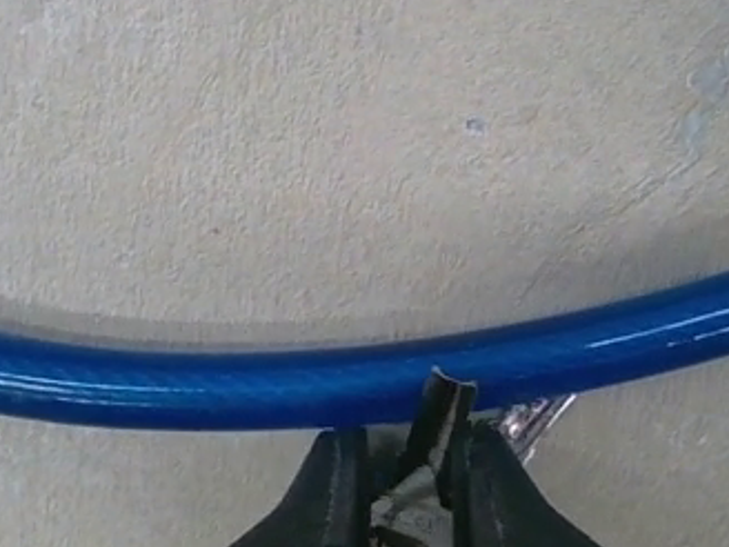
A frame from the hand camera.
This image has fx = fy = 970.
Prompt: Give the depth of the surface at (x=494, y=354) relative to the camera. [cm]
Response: I'd say 13.9 cm.

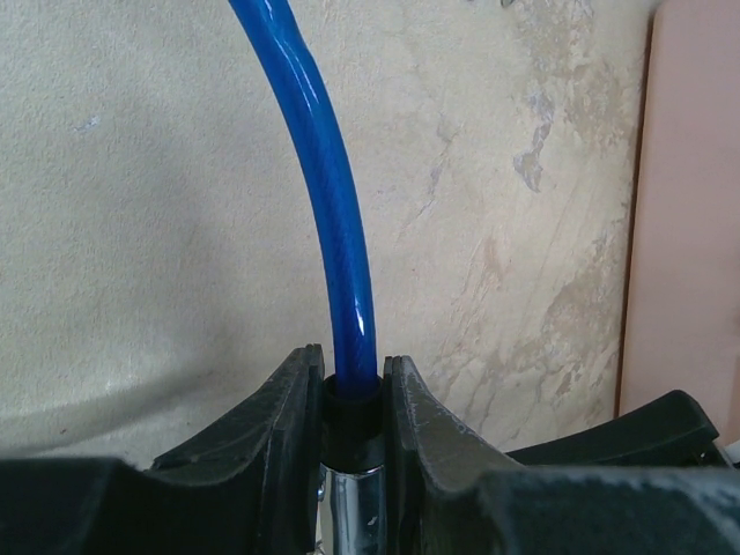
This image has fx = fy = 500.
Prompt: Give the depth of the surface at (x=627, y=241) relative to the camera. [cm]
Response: I'd say 39.7 cm.

